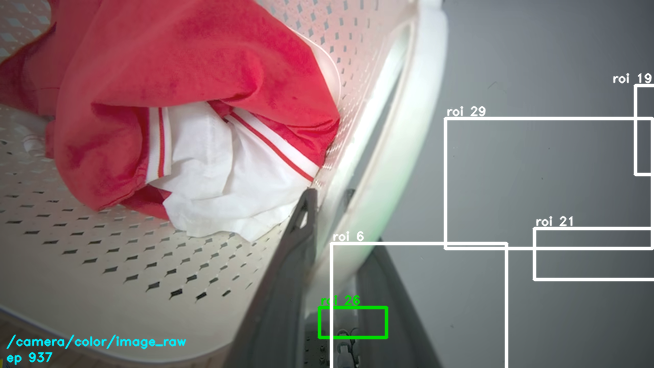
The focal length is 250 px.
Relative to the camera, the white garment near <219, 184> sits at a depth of 18.0 centimeters.
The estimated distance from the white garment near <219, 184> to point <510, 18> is 56.5 centimeters.
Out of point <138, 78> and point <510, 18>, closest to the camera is point <138, 78>.
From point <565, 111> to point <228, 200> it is 57.4 centimeters.
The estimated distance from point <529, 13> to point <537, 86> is 13.6 centimeters.
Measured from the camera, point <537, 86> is 43.2 centimeters away.
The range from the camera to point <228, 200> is 18.9 centimeters.
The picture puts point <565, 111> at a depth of 42.9 centimeters.
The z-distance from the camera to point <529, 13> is 43.3 centimeters.
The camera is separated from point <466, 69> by 43.3 centimeters.
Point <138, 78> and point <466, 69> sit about 48.0 centimeters from each other.
